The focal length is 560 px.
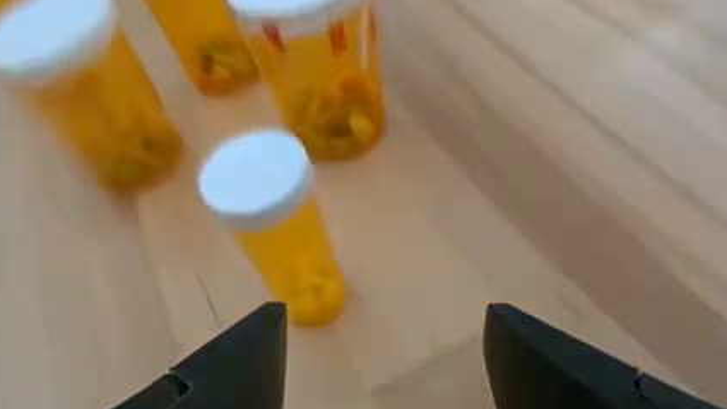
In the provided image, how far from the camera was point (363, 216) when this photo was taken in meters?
0.191

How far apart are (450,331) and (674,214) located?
0.258 feet

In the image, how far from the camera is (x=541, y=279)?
0.166 meters

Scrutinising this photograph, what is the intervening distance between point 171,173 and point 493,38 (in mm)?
144

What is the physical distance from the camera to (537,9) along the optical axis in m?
0.242

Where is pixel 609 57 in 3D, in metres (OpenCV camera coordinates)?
(0.094, -0.056, 0.217)

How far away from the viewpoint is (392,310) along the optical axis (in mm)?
168

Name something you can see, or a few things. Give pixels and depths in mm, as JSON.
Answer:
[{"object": "slim bottle", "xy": [272, 225], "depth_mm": 132}]

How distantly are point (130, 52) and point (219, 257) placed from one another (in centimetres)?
7.8

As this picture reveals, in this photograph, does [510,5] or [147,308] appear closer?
[147,308]

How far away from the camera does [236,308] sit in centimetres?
17.7

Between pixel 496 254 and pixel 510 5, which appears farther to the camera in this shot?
pixel 510 5

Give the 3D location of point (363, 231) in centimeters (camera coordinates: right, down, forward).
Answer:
(0.0, 0.9, 18.7)

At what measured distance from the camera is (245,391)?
73 mm

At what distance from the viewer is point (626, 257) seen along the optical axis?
0.167m

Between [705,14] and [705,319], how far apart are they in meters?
0.132

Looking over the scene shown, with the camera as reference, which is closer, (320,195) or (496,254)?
(496,254)

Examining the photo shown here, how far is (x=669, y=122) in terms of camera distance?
0.194 m
